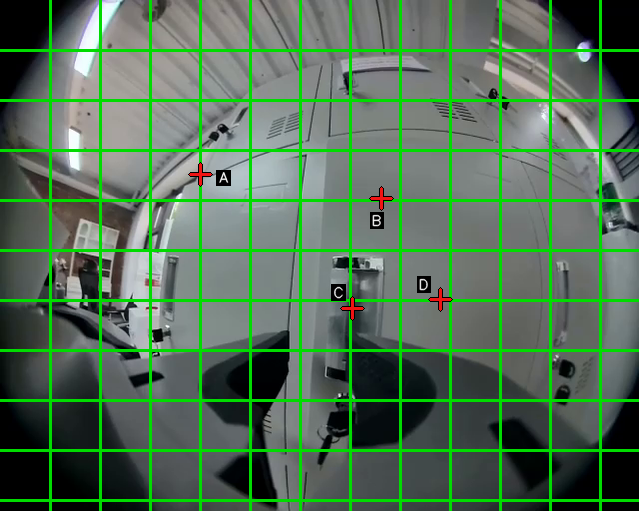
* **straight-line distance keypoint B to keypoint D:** 4.3 inches.
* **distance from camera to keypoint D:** 4.1 inches.
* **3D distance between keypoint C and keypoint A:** 16.6 inches.
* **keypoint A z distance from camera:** 10.9 inches.
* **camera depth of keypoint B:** 5.5 inches.
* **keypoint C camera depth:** 5.0 inches.
